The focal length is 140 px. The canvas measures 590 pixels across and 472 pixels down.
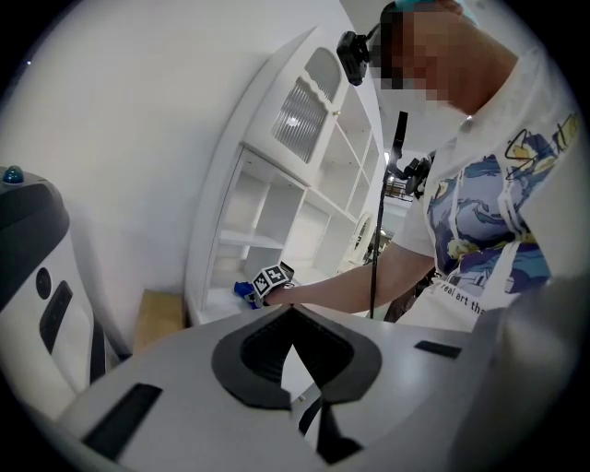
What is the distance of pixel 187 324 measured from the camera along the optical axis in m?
0.41

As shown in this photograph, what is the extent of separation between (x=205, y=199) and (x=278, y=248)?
0.31 metres

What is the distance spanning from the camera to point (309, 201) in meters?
0.82

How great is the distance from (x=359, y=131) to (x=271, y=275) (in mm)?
1014

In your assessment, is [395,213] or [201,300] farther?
[395,213]

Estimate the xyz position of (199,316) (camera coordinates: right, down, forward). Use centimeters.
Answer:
(-29.2, 25.2, 35.2)

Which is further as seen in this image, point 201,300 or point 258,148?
point 201,300

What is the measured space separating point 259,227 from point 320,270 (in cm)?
74.3

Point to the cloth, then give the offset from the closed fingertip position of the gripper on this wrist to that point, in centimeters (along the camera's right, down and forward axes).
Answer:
(242, 290), offset (-20.0, 15.5, 38.6)

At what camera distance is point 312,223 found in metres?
1.02

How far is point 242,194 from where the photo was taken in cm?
57.8

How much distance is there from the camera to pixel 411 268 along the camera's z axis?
0.727 ft

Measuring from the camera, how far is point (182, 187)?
414 millimetres

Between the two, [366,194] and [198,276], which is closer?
[198,276]

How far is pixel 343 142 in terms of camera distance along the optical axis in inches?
22.65

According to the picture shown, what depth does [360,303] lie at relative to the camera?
27.7 cm

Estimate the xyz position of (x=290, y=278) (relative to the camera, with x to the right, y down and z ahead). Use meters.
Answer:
(-0.014, 0.255, 0.813)

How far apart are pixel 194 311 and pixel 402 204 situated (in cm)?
438.3
